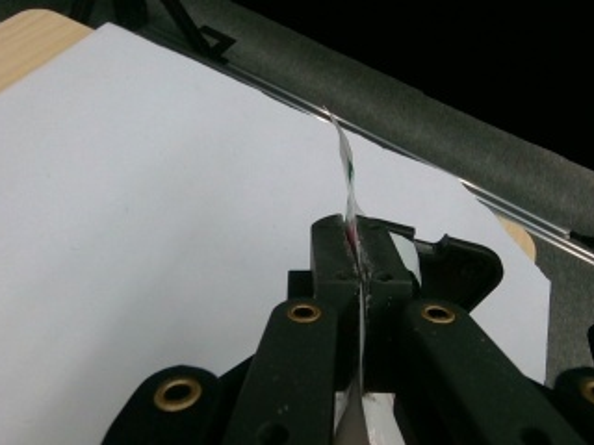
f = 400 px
Prompt: Let me know the depth of the spot at pixel (41, 419).
[A] 0.233 metres
[B] 0.121 metres
[C] 0.062 metres
[D] 0.032 metres
Response: [A]

Prompt: Who's closer to the camera, the spot at pixel (6, 223) or the spot at pixel (286, 169)?
[A] the spot at pixel (6, 223)
[B] the spot at pixel (286, 169)
Response: [A]

Prompt: When you look at this picture and think about how far things are from the camera, which would you say is nearer, the spot at pixel (323, 58) or the spot at pixel (218, 89)?
[A] the spot at pixel (323, 58)
[B] the spot at pixel (218, 89)
Response: [B]

Prompt: quick q: the spot at pixel (463, 366) under 0.1 metres from the cam?
[A] Yes
[B] No
Response: [A]

Prompt: Are the camera and the spot at pixel (468, 123) separated by more than 0.95 metres?
[A] No
[B] Yes
Response: [B]

